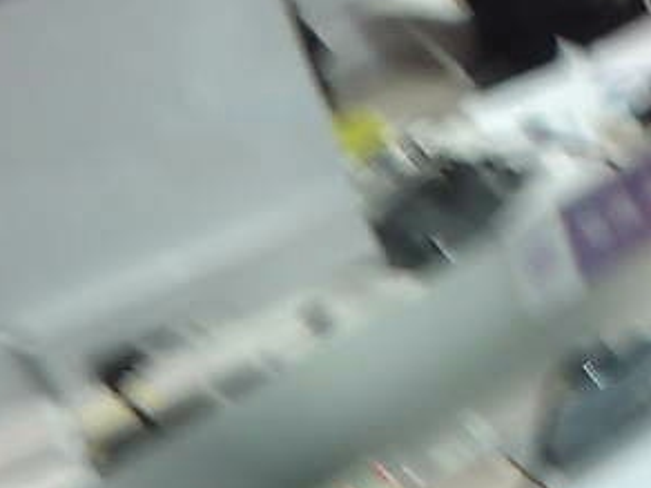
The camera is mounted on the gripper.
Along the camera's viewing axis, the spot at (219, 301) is 888 millimeters out.
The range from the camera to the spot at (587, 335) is 874 millimeters.
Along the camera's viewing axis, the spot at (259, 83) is 842 millimeters out.
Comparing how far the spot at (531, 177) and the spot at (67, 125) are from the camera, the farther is the spot at (531, 177).
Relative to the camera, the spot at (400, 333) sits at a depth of 798 millimeters.
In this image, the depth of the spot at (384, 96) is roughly 4149 millimeters.
